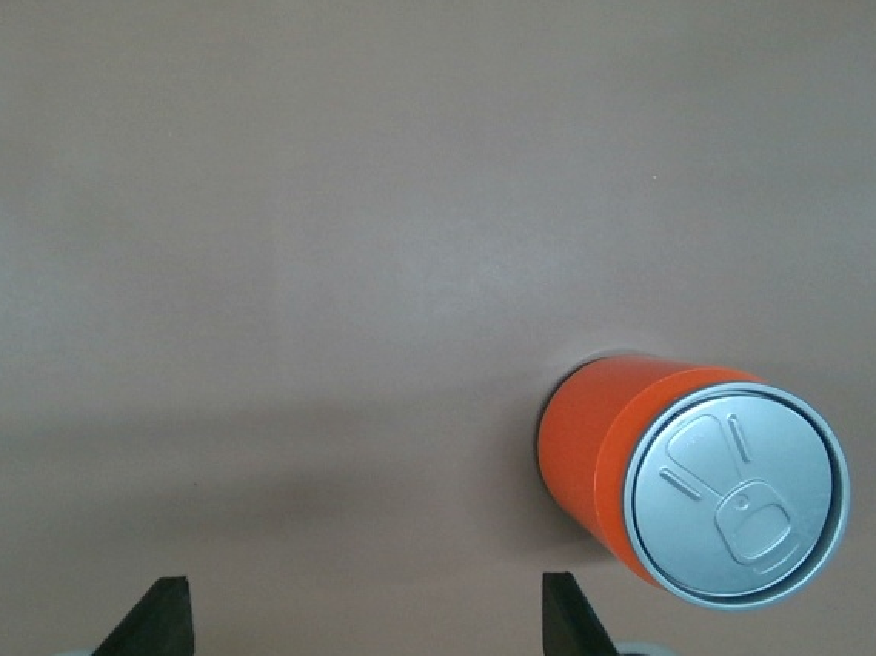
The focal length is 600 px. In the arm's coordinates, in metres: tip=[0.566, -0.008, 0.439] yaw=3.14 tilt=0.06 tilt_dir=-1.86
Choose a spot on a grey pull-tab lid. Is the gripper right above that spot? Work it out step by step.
Grey pull-tab lid: pixel (738, 493)
Spot straight below the gripper: (384, 401)
Offset right in the picture ≈ 0.248 m
Offset up in the picture ≈ -0.047 m
Picture right, in the arm's axes = (cos(yaw), sin(yaw)) = (cos(3.14), sin(3.14)) = (-1.000, 0.002)
Picture up, in the arm's axes = (-sin(yaw), cos(yaw)) = (-0.002, -1.000)
Move = offset right × picture right + offset up × picture up = 0.248 × (-1.000, 0.002) + (-0.047) × (-0.002, -1.000) = (-0.248, 0.047) m
New position = tip + move = (0.566, -0.008) + (-0.248, 0.047) = (0.318, 0.039) m
Distance to move = √((-0.248)² + 0.047²) = 0.252 m
Lined up (within 0.02 m)? 0.252 ≥ 0.02, so no
